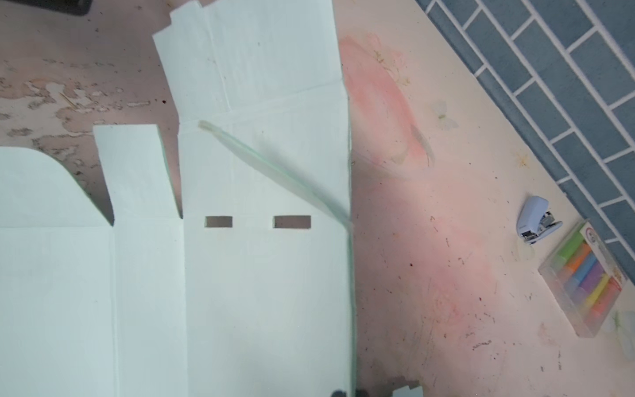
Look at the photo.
The point at 8,253 and the point at 218,126: which is further from the camera?
Answer: point at 8,253
Depth ordering question: the point at 379,170 in front of the point at 505,33 relative to the camera? Write 1 for yes and 0 for no.
Answer: 1
Is the separation between the point at 130,240 and the camera under 34 cm? Write 1 for yes and 0 for no.
Answer: 1
Say the depth of the point at 611,361. I need it in centimetres. Leave out the unit.
Answer: 34.5
What's the depth to the point at 147,272? I need it in centimetres. Leave out the unit.
Answer: 17.2
Work out how far the point at 611,361 is from the point at 218,126. I need it in centimetres. Leave out the unit.
Answer: 53.6
